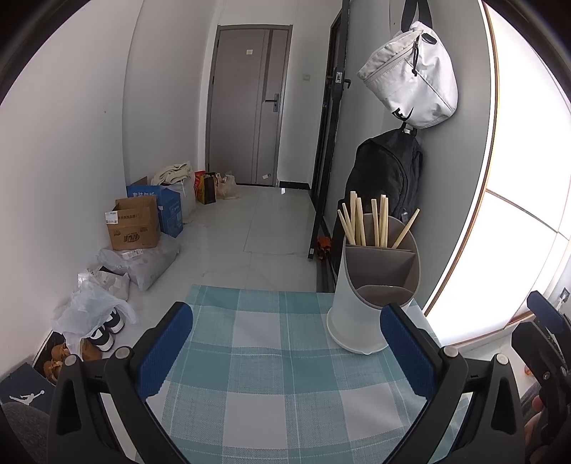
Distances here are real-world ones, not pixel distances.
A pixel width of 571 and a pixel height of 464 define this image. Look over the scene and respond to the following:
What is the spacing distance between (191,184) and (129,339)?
1.13 meters

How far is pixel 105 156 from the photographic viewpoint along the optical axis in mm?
771

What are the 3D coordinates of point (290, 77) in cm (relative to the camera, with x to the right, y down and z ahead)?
(5.7, -179.6, 189.0)

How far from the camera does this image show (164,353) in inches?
2.83

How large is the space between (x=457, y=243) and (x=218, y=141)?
2.51 meters

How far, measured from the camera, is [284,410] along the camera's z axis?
20.7cm

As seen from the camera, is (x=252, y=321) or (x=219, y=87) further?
(x=219, y=87)

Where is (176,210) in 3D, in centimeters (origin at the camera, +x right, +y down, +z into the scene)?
(-69.6, -21.4, 127.8)

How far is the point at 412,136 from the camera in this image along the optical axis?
1.515 feet

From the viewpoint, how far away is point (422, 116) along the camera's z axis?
372mm

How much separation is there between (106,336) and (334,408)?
810mm

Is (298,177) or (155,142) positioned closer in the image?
(155,142)

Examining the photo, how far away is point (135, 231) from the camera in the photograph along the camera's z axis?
899 mm

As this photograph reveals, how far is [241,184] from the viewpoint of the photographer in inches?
97.48

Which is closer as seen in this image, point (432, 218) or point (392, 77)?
point (392, 77)

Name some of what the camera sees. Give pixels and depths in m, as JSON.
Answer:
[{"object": "grey door", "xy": [250, 107], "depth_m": 2.071}, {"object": "pale tiled floor", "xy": [228, 246], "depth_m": 1.301}]

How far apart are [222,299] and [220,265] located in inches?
31.99

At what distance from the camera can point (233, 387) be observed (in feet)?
0.74
